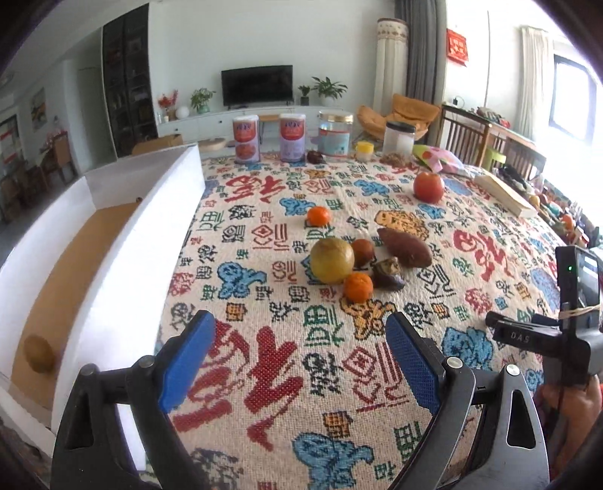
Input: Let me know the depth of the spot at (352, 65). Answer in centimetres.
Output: Roughly 219.2 centimetres from the viewpoint.
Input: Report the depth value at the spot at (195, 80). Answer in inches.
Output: 83.8 inches.
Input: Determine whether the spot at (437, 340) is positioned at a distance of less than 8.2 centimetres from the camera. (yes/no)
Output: No.
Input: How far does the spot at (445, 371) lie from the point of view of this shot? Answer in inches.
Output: The depth is 2.5 inches.
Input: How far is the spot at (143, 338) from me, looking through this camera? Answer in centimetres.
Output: Approximately 17.2 centimetres.
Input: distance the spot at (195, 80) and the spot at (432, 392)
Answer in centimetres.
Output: It comes to 327.6 centimetres.
